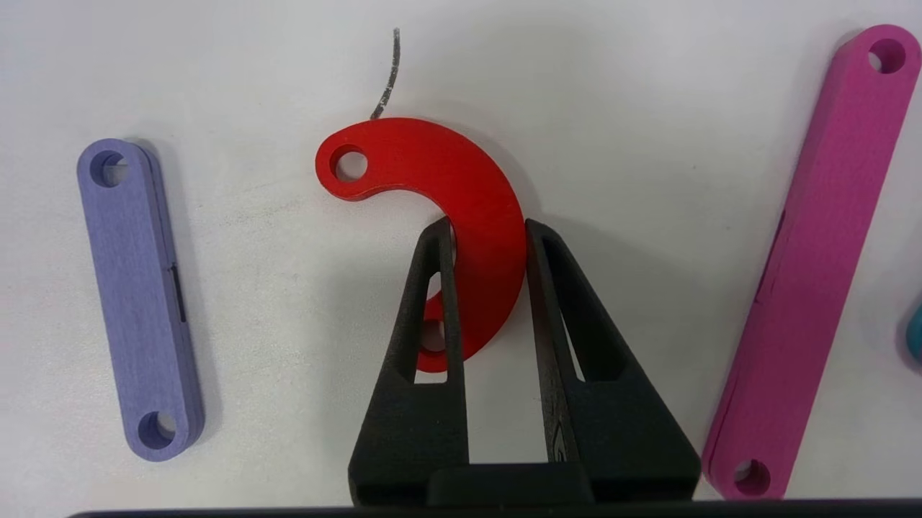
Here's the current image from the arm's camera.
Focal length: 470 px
the purple strip at (140,299) maximum length: 3.4 in.
the pink strip at (809,267) depth estimate: 4.5 in.
